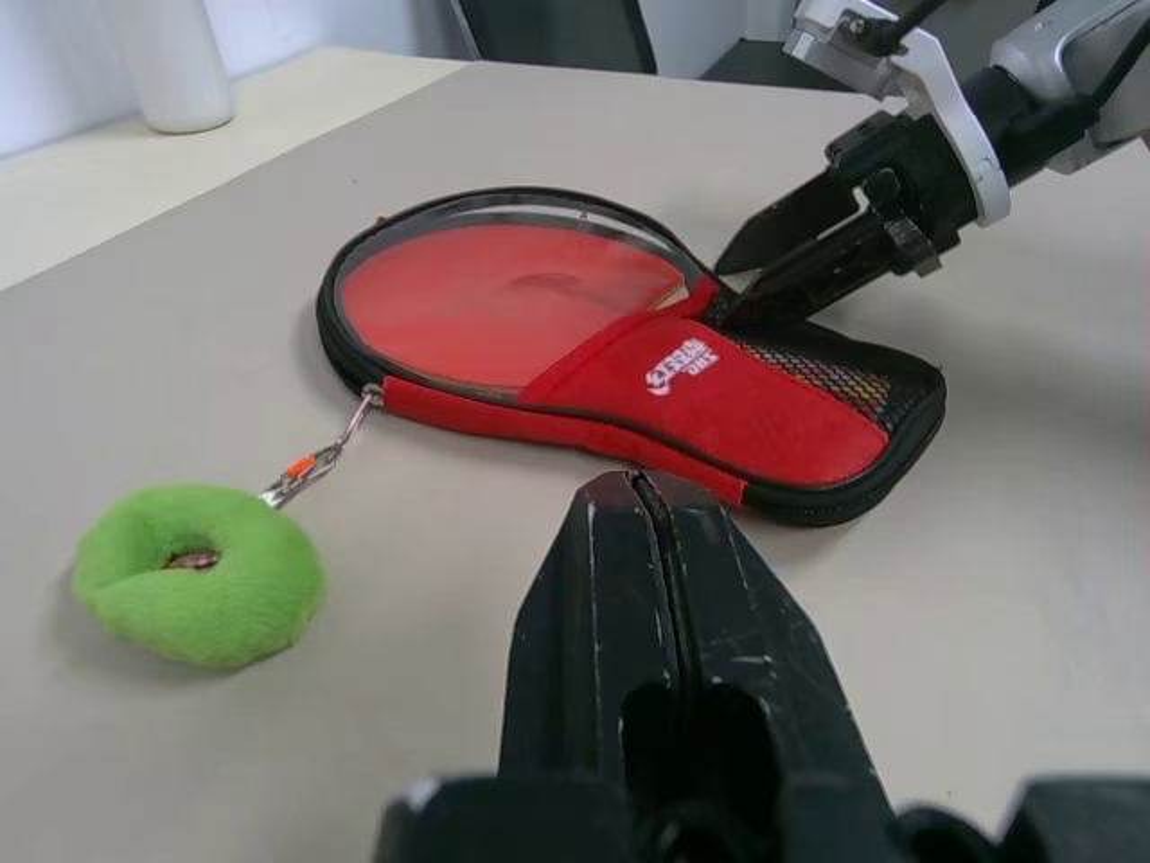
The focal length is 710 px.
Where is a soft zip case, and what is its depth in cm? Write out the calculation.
Position in the image: (541, 315)
Opposite edges: (334, 261), (936, 428)
Span in the image = √((936 - 334)² + (428 - 261)²) = 625 px
True span ≈ 27.9 cm
Depth = focal length × true span / span in the image = 710 × 27.9 / 625 = 31.7 cm
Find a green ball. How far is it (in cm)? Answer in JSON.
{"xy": [225, 615], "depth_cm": 19.7}
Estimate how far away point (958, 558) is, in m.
0.224
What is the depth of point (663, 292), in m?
0.336
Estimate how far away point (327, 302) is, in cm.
32.7
